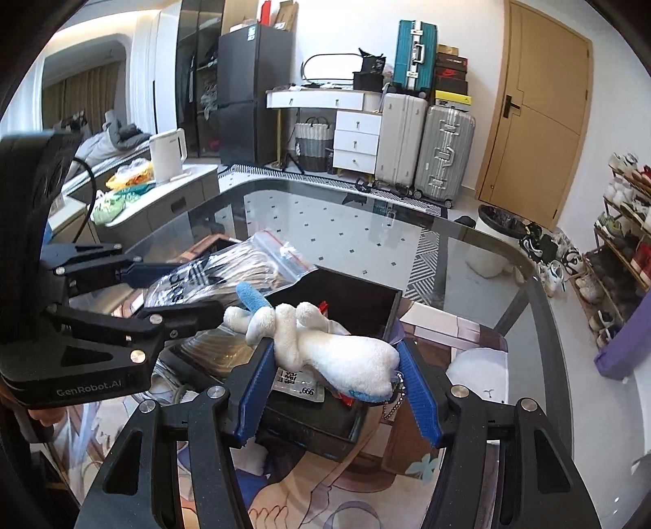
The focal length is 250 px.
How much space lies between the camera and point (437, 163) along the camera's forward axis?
147.5 centimetres

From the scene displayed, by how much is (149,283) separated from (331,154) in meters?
1.968

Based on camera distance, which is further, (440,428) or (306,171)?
(306,171)

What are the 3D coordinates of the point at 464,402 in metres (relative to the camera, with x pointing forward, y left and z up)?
(0.067, -0.041, -0.039)

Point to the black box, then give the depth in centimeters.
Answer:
[354,301], 19.4 centimeters

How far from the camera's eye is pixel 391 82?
129.3 cm

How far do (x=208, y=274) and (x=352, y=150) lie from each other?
1.826 metres

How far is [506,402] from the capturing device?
0.582ft

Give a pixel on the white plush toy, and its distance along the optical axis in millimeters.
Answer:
[326, 346], 112 millimeters

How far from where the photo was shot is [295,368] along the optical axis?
10.8cm

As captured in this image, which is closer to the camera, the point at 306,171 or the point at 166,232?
the point at 166,232

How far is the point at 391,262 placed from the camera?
13.90 inches

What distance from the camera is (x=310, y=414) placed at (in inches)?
6.89

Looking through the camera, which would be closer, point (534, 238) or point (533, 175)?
point (534, 238)

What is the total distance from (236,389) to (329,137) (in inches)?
79.96

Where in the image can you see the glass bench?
(407, 244)

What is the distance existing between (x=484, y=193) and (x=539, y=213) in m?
0.596

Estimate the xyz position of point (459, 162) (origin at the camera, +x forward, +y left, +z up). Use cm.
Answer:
(140.0, -81.8, 81.0)

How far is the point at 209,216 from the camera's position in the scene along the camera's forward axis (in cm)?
42.3

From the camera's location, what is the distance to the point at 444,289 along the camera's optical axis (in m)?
0.312
